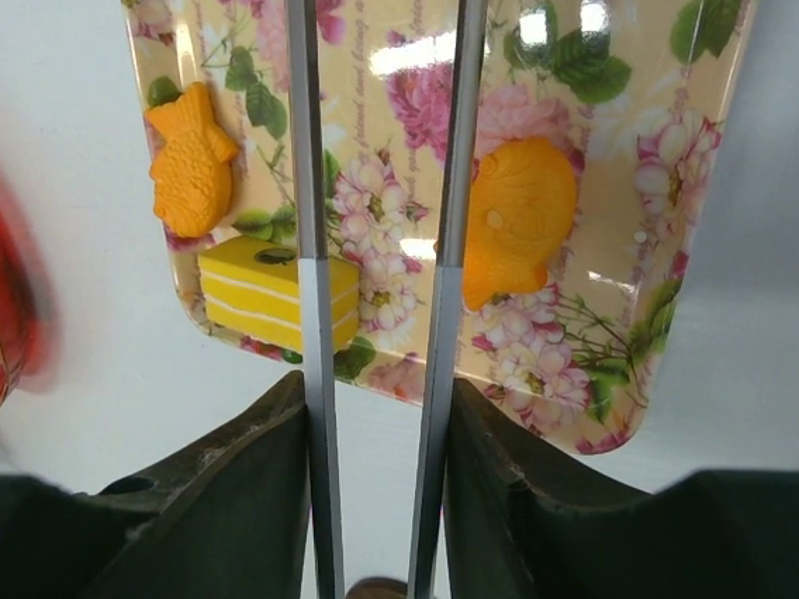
Q: Pushing the smaller orange fish cake at (192,156) over toward the orange fish-shaped cake at (518,220): right or left, camera view?
A: right
Q: Looking from the camera, on which side of the orange fish-shaped cake at (518,220) would you find the smaller orange fish cake at (192,156), right or left?
A: left
